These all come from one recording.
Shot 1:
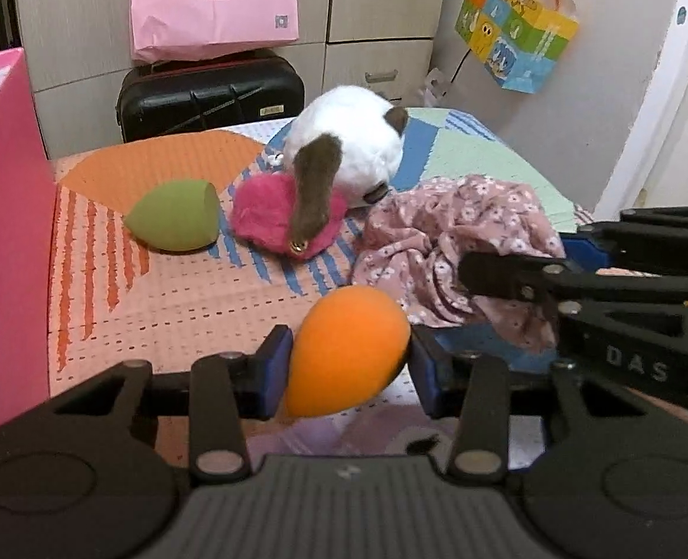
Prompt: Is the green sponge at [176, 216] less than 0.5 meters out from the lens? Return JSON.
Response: {"estimate": true}

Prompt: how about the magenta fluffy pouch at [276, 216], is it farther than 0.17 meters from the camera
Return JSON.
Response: {"estimate": true}

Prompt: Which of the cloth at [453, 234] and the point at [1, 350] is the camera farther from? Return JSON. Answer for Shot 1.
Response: {"estimate": "cloth at [453, 234]"}

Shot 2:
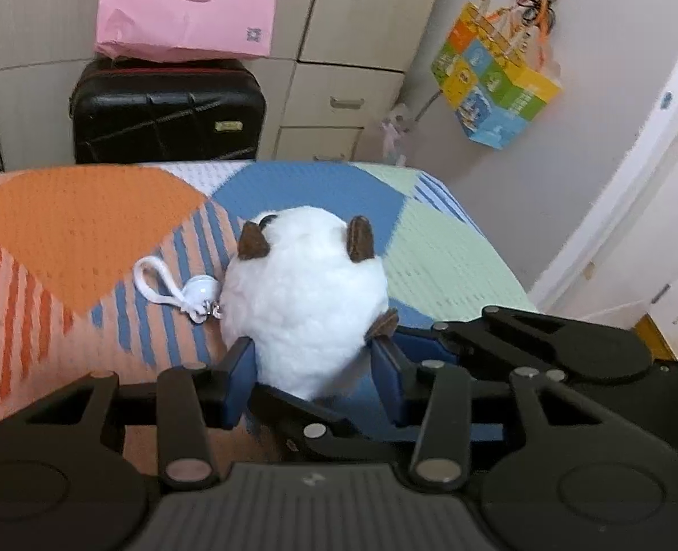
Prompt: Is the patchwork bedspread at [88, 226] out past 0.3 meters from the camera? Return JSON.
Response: {"estimate": false}

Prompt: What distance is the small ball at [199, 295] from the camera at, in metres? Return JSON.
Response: {"estimate_m": 0.211}

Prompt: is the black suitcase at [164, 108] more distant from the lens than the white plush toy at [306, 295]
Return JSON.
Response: {"estimate": true}

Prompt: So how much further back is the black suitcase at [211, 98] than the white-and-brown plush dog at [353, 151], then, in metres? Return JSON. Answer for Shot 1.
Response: {"estimate_m": 0.475}

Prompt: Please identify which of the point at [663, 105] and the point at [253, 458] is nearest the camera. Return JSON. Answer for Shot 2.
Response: {"estimate": "point at [253, 458]"}

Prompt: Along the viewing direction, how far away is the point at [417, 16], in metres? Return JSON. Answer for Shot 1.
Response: {"estimate_m": 1.014}

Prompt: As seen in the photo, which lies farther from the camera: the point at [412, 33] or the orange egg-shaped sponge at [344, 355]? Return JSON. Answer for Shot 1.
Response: {"estimate": "point at [412, 33]"}

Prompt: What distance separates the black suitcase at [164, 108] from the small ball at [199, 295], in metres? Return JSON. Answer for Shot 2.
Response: {"estimate_m": 0.547}

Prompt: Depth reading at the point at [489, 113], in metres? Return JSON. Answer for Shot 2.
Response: {"estimate_m": 0.739}

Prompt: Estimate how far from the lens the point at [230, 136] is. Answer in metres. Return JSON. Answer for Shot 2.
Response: {"estimate_m": 0.716}

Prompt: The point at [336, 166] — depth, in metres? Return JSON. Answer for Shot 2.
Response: {"estimate_m": 0.343}

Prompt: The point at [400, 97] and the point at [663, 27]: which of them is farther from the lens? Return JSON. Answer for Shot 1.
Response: {"estimate": "point at [400, 97]"}

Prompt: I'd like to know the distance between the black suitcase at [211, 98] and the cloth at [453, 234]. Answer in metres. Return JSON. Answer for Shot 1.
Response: {"estimate_m": 0.659}

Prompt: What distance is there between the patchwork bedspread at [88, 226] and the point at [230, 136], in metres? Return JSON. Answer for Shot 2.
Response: {"estimate_m": 0.545}

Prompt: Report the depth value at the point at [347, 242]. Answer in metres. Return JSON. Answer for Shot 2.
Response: {"estimate_m": 0.162}

